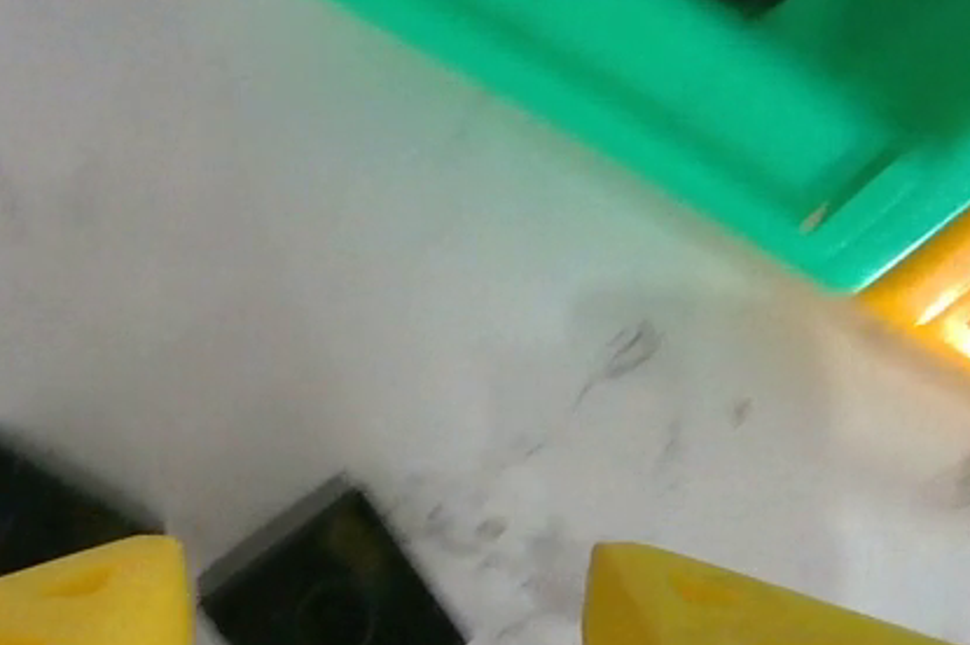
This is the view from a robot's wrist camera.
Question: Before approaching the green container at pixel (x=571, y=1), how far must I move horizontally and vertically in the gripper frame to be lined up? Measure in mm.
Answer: The in-plane displacement from the gripper axis to the green container at pixel (x=571, y=1) amounts to 26 mm to the right and 45 mm up.

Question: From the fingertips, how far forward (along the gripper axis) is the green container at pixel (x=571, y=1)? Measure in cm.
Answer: For the fingertips to be even with the green container at pixel (x=571, y=1), the arm must advance 7.4 cm.

